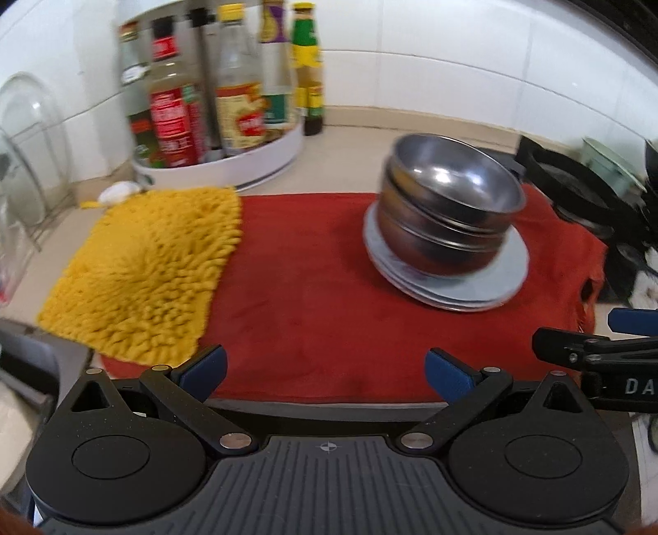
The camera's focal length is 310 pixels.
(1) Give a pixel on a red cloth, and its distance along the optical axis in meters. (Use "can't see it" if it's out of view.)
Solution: x=309, y=288, 0.245 metres
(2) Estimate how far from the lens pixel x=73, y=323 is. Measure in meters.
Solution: 0.199 metres
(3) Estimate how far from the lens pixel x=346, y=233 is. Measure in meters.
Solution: 0.290 metres
